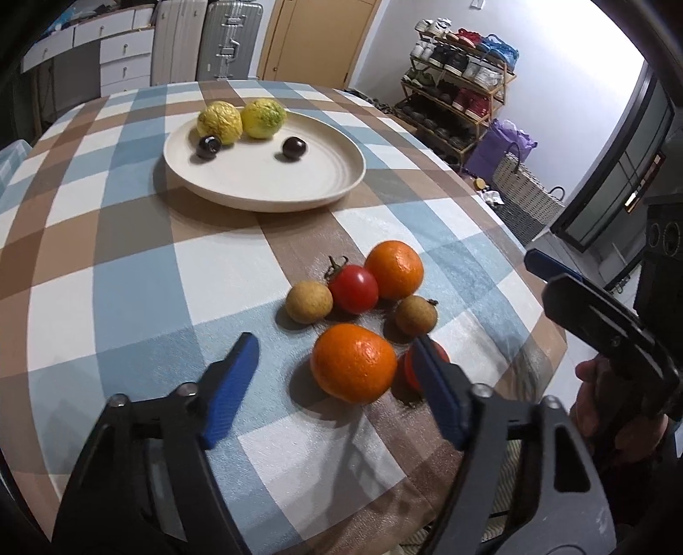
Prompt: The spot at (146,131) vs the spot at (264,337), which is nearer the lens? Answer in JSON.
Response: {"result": "spot at (264,337)"}

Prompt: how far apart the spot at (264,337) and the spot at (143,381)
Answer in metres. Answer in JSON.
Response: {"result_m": 0.075}

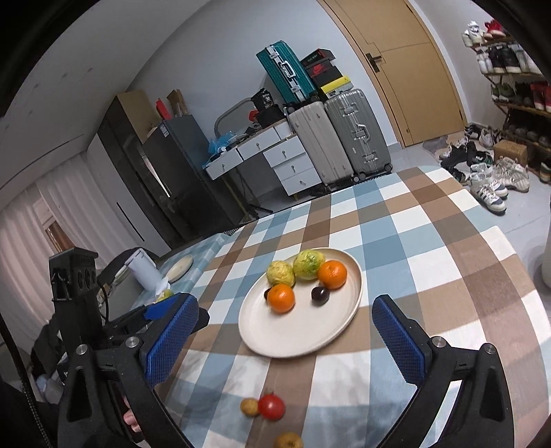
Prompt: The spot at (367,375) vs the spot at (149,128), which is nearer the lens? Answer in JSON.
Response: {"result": "spot at (367,375)"}

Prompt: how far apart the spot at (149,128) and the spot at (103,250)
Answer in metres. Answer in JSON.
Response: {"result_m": 2.033}

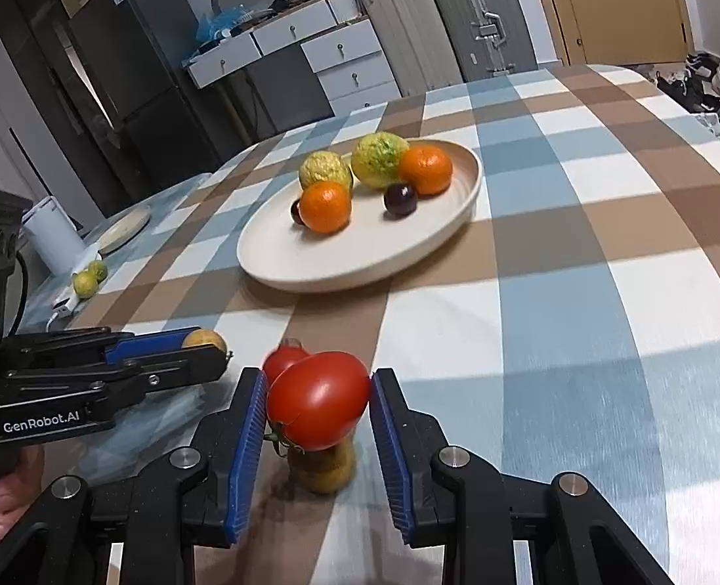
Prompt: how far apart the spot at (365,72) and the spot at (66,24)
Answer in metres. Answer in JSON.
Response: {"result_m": 1.975}

